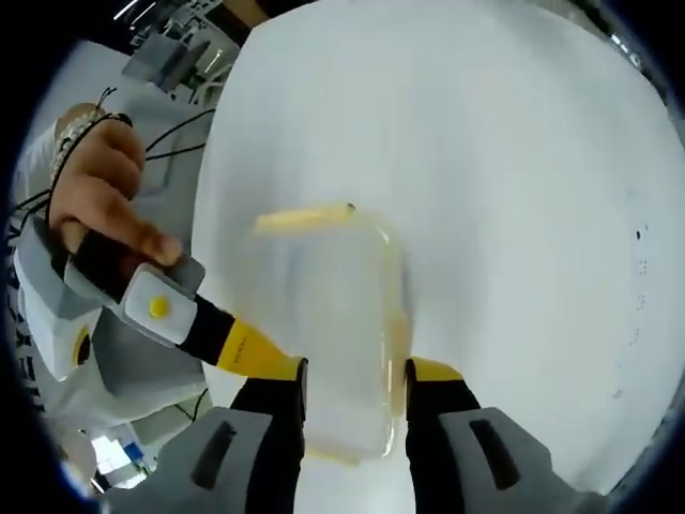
> Need the farther of the container near column 321, row 343 and the point at column 495, row 328 from the camera.
The container near column 321, row 343 is the more distant one.
> The point at column 284, row 344 is how far from the camera?
21.6 centimetres, roughly.
> quick check: the point at column 212, row 100 or the point at column 409, row 328 closer to cam?
Going with the point at column 409, row 328.
